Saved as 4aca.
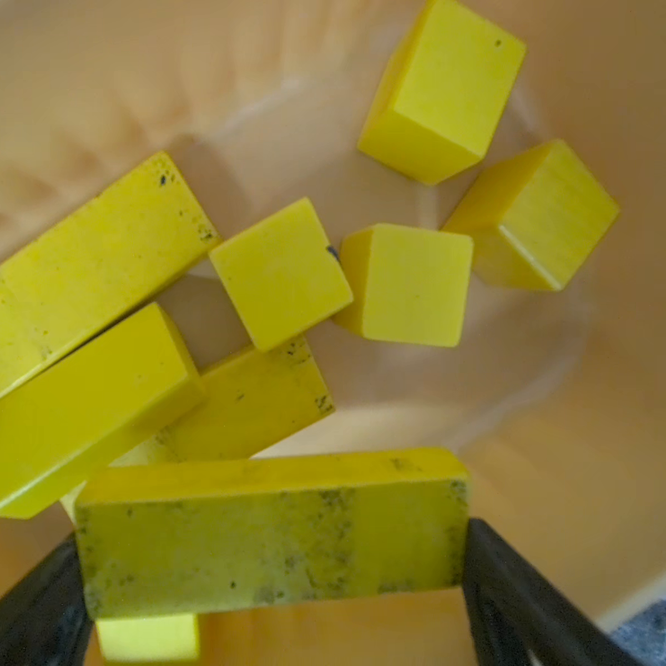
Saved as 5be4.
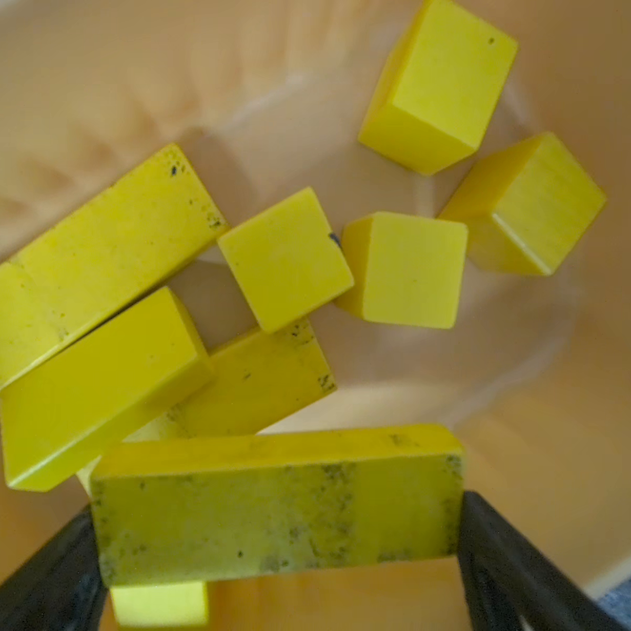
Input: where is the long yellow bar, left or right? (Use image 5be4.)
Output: left
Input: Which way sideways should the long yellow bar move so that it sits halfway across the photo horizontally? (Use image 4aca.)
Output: right
